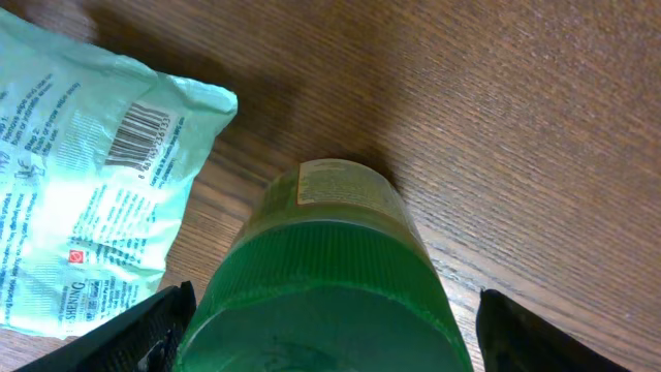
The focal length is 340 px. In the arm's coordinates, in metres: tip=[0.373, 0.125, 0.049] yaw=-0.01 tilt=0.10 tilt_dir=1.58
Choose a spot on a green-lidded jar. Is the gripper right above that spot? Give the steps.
Green-lidded jar: at (324, 303)
Where the gripper would land: (328, 220)
Gap right in the picture: about 0.000 m
Gap up in the picture: about 0.020 m, after correcting for the viewing angle (in raw pixels, the point is below the landing spot)
Picture right, in the arm's axes = (cos(yaw), sin(yaw)) = (cos(-0.01), sin(-0.01)) = (1.000, -0.010)
Picture up, in the arm's axes = (-sin(yaw), cos(yaw)) = (0.010, 1.000)
Move = gap right * picture right + gap up * picture up = 0.000 * (1.000, -0.010) + 0.020 * (0.010, 1.000) = (0.000, 0.020) m
Target = tip + move = (0.373, 0.125) + (0.000, 0.020) = (0.373, 0.145) m
Distance to move = sqrt(0.000^2 + 0.020^2) = 0.02000 m
Lined up (within 0.02 m)? 0.02000 >= 0.02, so no
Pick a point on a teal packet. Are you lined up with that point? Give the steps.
Teal packet: at (111, 124)
Where the gripper would land: (328, 220)
Gap right in the picture: about -0.068 m
Gap up in the picture: about 0.047 m
Picture right, in the arm's axes = (cos(yaw), sin(yaw)) = (cos(-0.01), sin(-0.01)) = (1.000, -0.010)
Picture up, in the arm's axes = (-sin(yaw), cos(yaw)) = (0.010, 1.000)
Move = gap right * picture right + gap up * picture up = -0.068 * (1.000, -0.010) + 0.047 * (0.010, 1.000) = (-0.068, 0.048) m
Target = tip + move = (0.373, 0.125) + (-0.068, 0.048) = (0.305, 0.173) m
Distance to move = sqrt((-0.068)^2 + 0.048^2) = 0.083 m
Lined up (within 0.02 m)? 0.083 >= 0.02, so no
